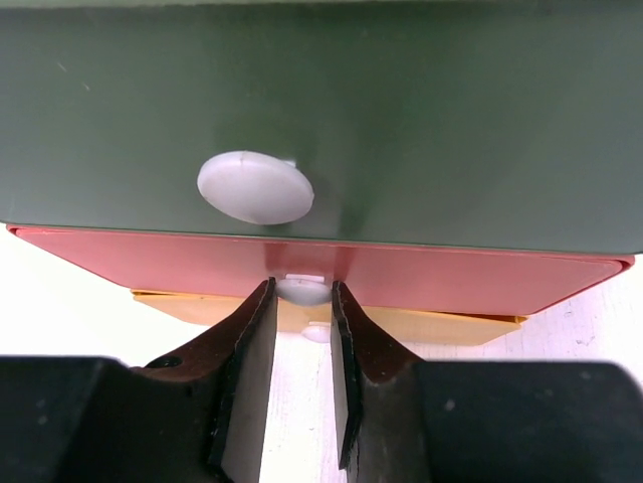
Query: From the camera, how far is pixel (x=597, y=249)?
Result: The camera is 0.100 meters from pixel (x=597, y=249).
Query: Now find how far pixel (x=31, y=347) is from pixel (x=140, y=61).
Result: Somewhere around 0.279 meters.
Query: What is the distance between the camera and pixel (x=536, y=336)?
Result: It's 0.235 meters away.
Query: From the camera, how far is pixel (x=143, y=139)?
Result: It's about 0.075 meters away.
